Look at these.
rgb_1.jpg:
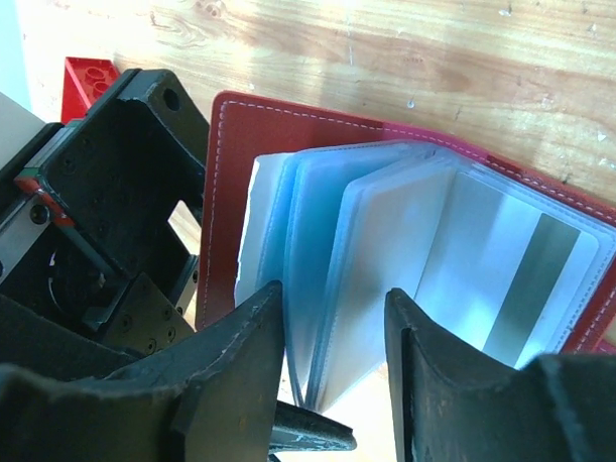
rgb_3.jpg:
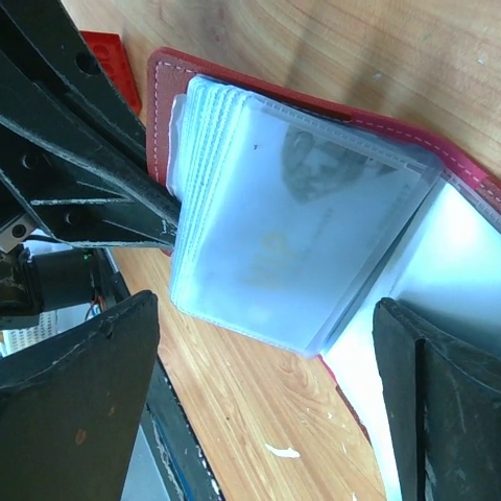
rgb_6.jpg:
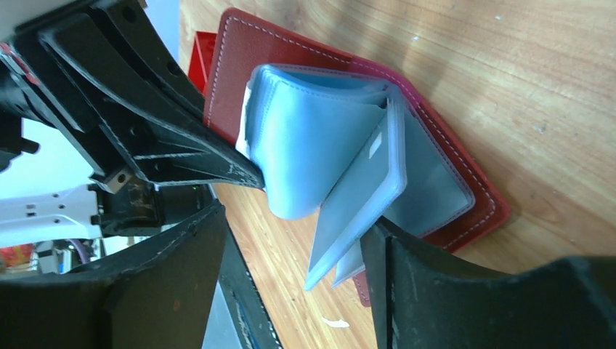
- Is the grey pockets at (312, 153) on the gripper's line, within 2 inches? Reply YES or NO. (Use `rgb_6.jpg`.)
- YES
